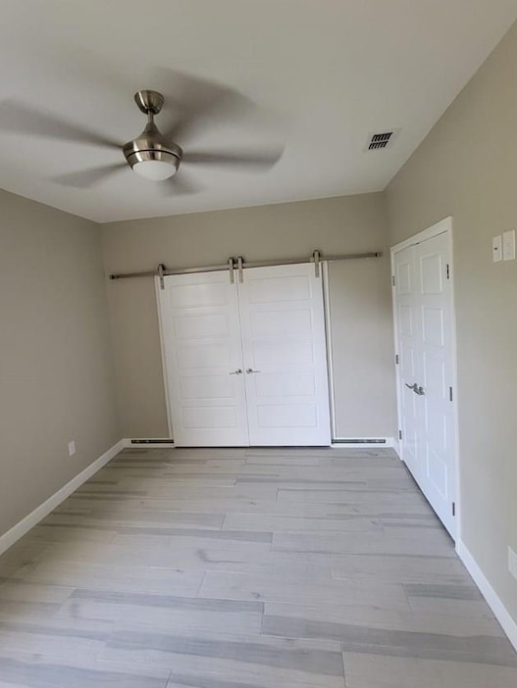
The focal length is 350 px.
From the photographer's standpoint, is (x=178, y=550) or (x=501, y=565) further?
(x=178, y=550)

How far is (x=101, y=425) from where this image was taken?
3721mm

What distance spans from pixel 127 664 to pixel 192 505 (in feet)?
4.09

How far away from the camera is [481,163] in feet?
5.28

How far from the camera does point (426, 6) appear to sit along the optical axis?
116 centimetres

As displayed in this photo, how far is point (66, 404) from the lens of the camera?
3.17 m

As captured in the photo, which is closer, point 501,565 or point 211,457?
point 501,565

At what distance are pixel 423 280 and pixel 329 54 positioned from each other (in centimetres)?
159

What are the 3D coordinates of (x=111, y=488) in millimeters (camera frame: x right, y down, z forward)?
(-1344, 1303, 3242)

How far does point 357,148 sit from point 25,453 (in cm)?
330

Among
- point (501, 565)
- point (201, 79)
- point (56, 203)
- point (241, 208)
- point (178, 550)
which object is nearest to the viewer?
point (201, 79)

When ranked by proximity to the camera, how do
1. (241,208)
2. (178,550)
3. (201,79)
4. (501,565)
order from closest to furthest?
(201,79) → (501,565) → (178,550) → (241,208)

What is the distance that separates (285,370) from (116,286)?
2.11 metres

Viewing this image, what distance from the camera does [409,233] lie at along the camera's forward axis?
2.69 metres

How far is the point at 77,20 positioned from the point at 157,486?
10.5 ft

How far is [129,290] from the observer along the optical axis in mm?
3856

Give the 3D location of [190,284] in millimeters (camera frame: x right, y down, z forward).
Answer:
(-734, -651, 3725)

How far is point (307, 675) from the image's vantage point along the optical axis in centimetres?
160

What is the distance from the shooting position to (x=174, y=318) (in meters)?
3.81

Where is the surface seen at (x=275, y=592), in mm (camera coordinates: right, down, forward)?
(88, 1366, 2030)

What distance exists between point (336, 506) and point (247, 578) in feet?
3.04

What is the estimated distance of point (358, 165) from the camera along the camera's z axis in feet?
8.62

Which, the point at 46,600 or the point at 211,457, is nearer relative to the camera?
the point at 46,600
